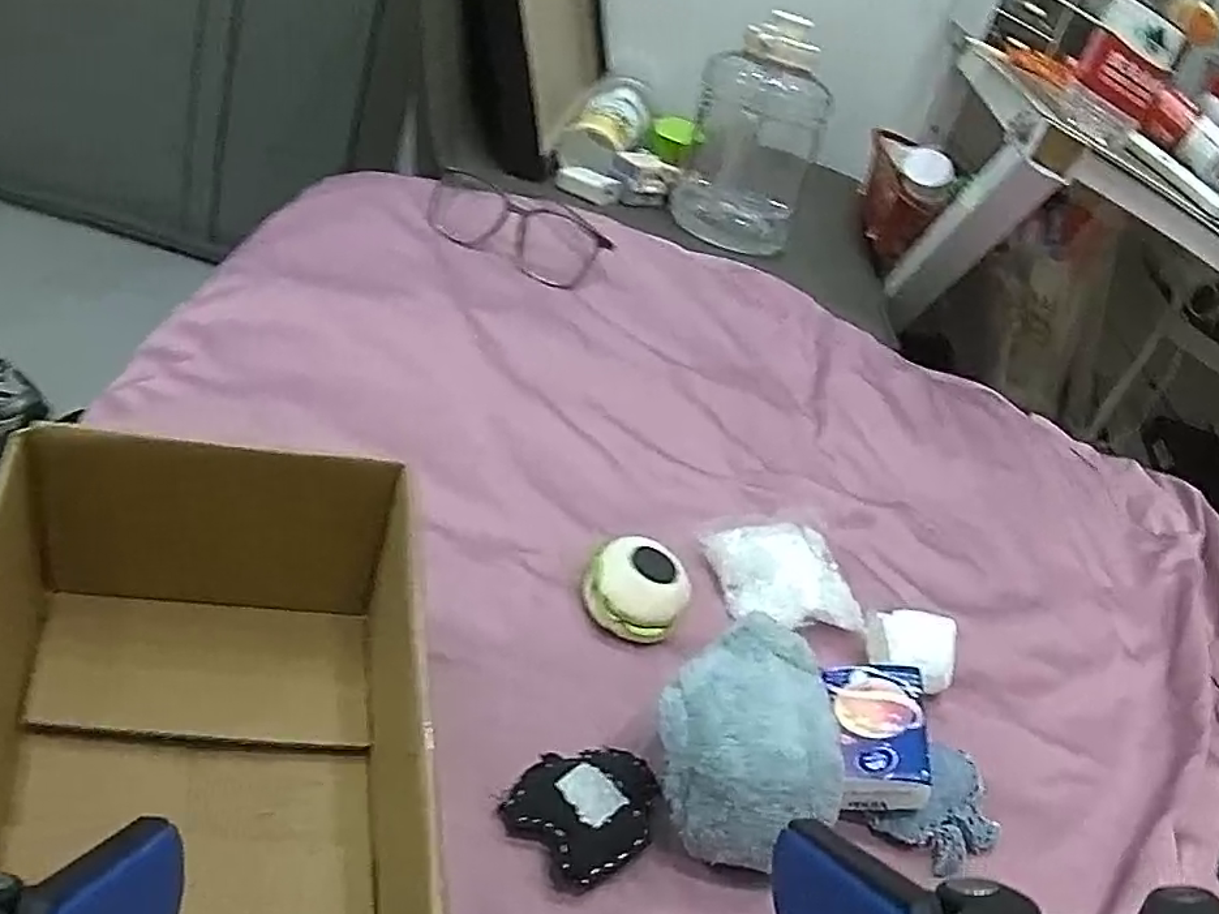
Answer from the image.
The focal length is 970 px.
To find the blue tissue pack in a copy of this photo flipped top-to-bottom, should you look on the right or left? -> right
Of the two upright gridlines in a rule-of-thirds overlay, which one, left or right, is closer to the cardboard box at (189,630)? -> left
